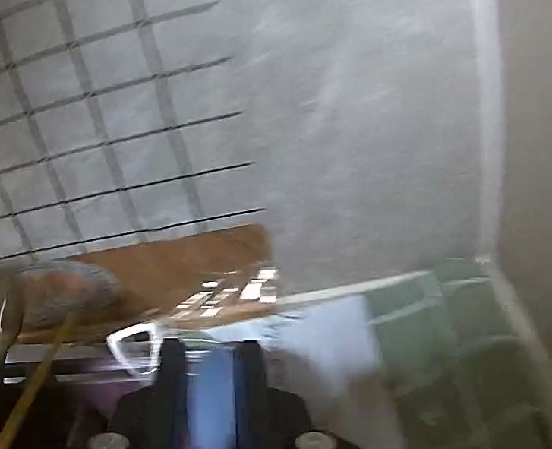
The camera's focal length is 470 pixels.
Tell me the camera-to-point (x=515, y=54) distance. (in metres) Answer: 0.211
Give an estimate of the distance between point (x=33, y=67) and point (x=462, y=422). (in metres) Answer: 0.313
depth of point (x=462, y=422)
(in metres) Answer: 0.229
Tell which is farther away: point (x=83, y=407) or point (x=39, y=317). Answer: point (x=39, y=317)
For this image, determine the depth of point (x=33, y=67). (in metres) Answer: 0.229
